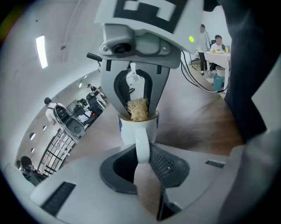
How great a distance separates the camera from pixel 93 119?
177.4cm

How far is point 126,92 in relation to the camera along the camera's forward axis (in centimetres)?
12.9

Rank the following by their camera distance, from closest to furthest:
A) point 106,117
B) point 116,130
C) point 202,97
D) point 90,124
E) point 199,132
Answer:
1. point 199,132
2. point 202,97
3. point 116,130
4. point 106,117
5. point 90,124

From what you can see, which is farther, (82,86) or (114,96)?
(82,86)

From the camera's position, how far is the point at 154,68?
8.1cm

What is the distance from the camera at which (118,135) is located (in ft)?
0.843

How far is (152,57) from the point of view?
0.070m

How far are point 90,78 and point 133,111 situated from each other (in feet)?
16.770

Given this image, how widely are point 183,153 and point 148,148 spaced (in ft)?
0.169

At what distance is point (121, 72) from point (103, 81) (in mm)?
29

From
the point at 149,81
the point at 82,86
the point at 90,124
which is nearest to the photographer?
the point at 149,81

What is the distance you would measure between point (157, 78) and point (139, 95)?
1.299 ft

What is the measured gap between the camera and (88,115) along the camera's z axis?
2.012 meters

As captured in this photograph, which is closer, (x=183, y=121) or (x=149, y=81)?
(x=149, y=81)

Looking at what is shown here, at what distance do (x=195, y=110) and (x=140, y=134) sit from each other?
7.32 inches

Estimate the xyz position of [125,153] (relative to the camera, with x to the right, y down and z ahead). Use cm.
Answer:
(-2.0, 5.4, 7.7)

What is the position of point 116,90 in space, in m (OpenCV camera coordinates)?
(-0.038, -0.034, 0.099)

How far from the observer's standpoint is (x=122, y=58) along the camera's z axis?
0.225 ft

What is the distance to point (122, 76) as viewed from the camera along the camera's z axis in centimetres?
9.3

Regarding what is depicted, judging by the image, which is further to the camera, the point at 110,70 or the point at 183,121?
the point at 183,121

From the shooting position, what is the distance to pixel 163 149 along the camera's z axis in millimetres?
81

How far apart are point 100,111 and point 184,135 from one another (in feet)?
7.505

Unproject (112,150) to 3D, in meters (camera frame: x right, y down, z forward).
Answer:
(-0.037, 0.053, 0.079)
